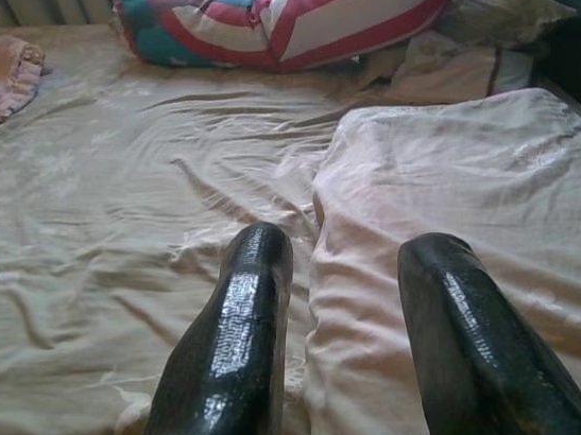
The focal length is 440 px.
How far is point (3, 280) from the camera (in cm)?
52.3
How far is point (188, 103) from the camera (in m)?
0.882
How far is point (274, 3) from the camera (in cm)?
89.3
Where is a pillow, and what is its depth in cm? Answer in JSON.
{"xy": [503, 11], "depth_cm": 82.8}
